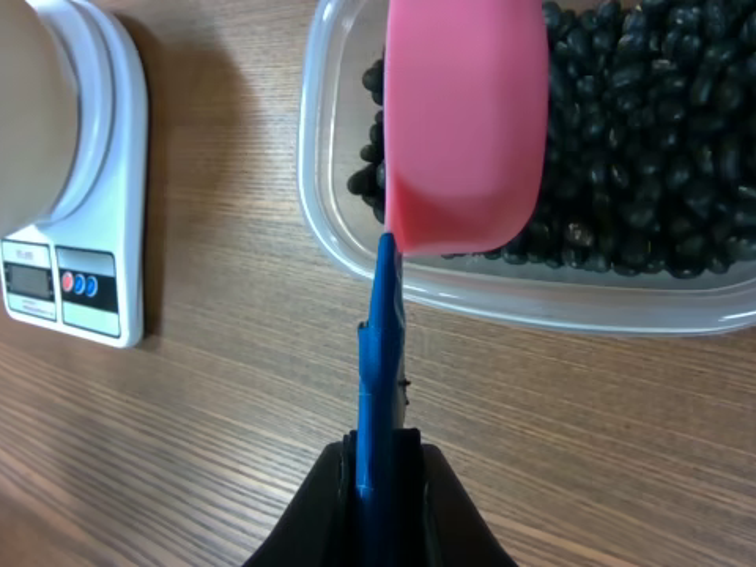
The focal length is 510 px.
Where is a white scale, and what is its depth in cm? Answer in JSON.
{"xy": [70, 259], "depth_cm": 33.6}
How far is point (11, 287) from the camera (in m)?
0.38
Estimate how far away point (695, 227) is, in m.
0.15
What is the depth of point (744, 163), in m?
0.14
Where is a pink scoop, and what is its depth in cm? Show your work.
Position in the image: (465, 60)
Endpoints: (385, 127), (545, 127)
Size in pixels = 545 - 385 = 160 px
Actual size: about 3.5 cm
Distance from the camera = focal length * actual size / size in pixels = 510 * 3.5 / 160 = 11.2 cm
